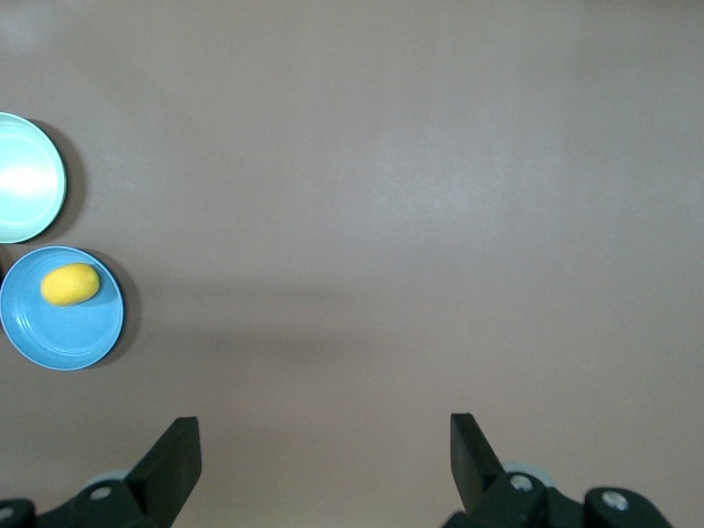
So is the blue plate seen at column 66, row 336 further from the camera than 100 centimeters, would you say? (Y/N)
N
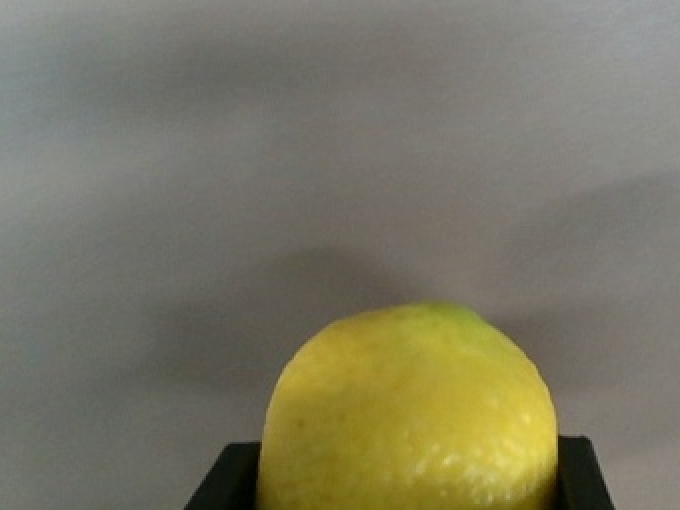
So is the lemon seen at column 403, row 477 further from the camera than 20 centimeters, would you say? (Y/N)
N
